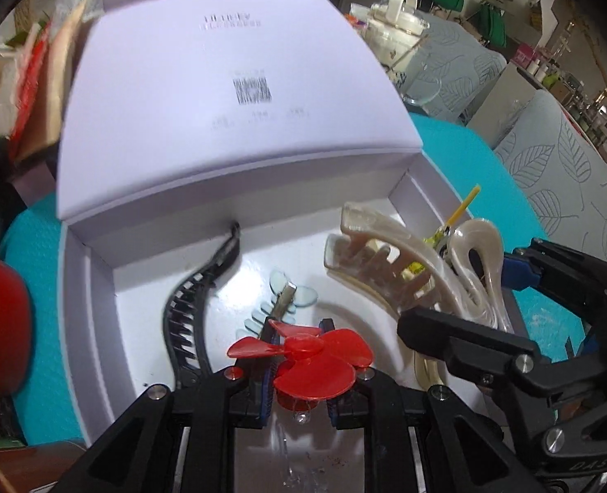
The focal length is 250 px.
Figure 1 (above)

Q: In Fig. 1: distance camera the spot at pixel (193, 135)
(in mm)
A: 103 millimetres
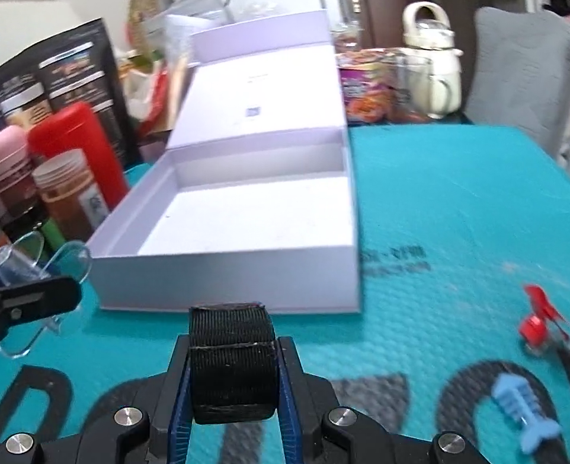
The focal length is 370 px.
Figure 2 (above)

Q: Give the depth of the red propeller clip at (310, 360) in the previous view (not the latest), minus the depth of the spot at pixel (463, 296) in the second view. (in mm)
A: -170 millimetres
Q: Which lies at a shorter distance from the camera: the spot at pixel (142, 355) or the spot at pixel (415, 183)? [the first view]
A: the spot at pixel (142, 355)
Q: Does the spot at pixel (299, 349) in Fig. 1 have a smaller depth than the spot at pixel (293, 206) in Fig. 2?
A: yes
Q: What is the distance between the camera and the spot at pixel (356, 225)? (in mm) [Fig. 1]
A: 87 millimetres
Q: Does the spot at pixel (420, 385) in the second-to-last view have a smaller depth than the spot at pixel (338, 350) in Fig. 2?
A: yes
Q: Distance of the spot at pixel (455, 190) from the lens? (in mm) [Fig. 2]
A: 359 millimetres
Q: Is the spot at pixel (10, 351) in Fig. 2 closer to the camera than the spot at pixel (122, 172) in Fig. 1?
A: no
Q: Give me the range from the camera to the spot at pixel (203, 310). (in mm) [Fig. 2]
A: 119 millimetres
